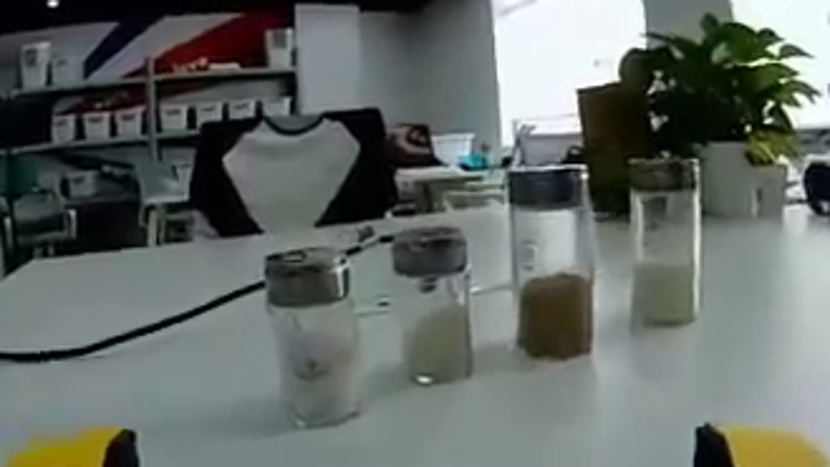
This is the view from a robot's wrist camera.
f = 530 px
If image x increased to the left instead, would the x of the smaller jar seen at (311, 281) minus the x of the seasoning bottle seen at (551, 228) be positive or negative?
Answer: positive
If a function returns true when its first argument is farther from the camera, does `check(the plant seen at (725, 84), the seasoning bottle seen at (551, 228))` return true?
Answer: yes
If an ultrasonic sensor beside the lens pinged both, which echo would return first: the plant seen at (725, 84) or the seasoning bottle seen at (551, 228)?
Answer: the seasoning bottle
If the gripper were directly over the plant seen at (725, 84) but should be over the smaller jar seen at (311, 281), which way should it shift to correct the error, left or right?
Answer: left
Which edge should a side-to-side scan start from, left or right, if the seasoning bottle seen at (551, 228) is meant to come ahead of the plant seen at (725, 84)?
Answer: left
